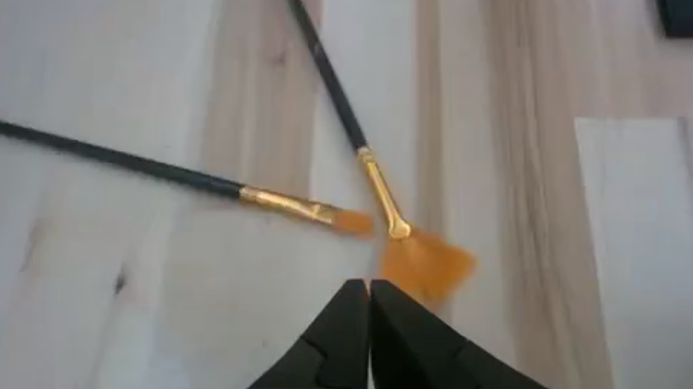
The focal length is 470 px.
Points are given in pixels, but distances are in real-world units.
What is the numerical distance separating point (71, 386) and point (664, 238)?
0.596ft

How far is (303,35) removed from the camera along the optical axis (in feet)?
0.58

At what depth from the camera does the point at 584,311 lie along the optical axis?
0.14 m

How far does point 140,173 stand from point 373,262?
0.08 meters

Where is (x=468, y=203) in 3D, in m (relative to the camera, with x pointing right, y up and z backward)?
(0.039, -0.003, -0.149)

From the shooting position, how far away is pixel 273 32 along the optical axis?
7.00 inches

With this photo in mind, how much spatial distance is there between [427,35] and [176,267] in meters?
0.12

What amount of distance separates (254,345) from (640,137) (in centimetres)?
14.1

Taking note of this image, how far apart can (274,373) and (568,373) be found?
0.10 metres

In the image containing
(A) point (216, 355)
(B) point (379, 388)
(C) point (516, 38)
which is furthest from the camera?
(C) point (516, 38)

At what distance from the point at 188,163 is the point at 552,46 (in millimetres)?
136

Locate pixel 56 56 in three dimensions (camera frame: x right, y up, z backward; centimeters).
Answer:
(-11.0, 5.2, -17.5)

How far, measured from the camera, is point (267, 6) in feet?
0.60

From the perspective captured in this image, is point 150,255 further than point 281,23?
No

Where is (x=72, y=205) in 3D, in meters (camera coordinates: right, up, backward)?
(-0.090, -0.004, -0.151)

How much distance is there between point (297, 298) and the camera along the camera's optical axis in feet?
0.45

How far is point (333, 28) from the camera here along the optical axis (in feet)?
0.58

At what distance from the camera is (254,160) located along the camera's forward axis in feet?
0.51

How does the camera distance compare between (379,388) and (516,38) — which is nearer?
(379,388)

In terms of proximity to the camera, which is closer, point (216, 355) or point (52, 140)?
point (216, 355)

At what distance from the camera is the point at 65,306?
137mm

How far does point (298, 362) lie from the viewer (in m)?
0.07

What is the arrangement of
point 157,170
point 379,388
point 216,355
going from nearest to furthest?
1. point 379,388
2. point 216,355
3. point 157,170
